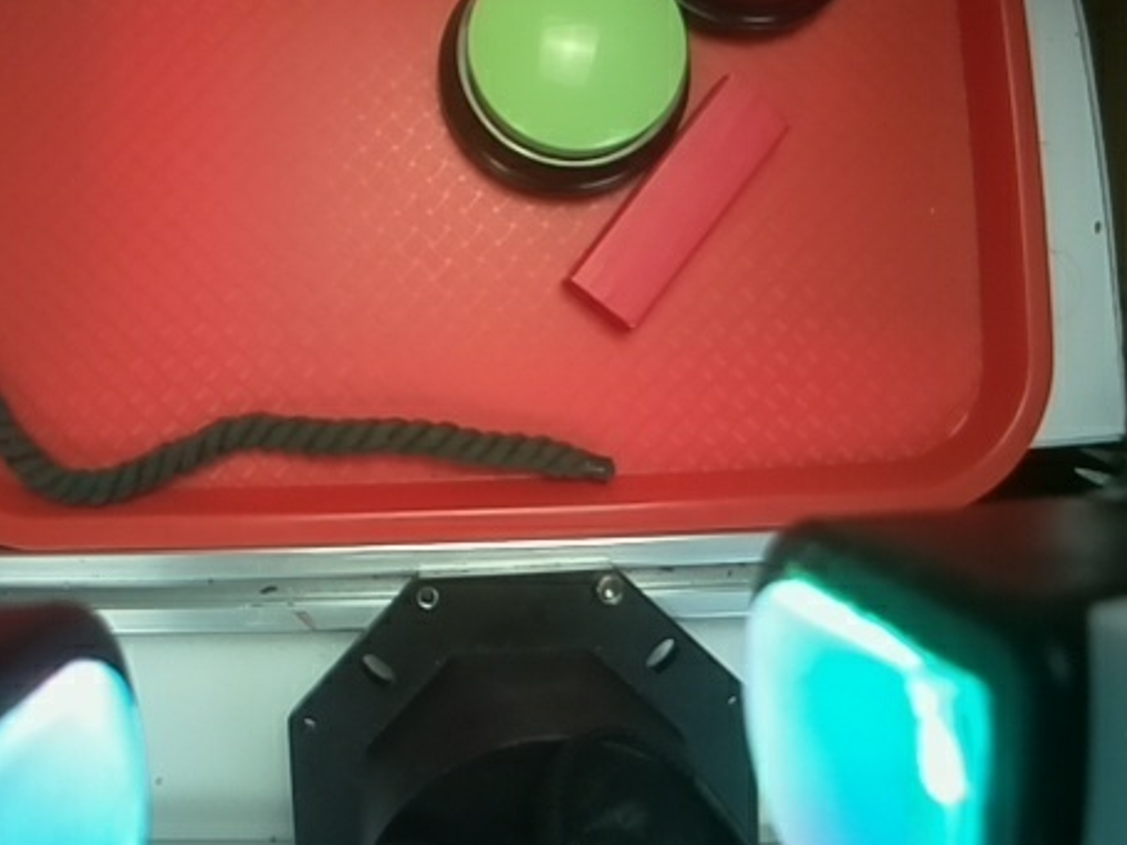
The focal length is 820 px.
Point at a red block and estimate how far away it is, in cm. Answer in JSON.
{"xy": [679, 201], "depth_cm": 29.2}
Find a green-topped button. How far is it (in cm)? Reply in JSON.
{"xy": [570, 50], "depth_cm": 27.2}
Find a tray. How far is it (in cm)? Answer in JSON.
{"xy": [194, 125], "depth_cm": 30.6}
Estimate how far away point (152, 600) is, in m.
0.304
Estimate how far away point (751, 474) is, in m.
0.297
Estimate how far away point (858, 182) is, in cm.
30.1
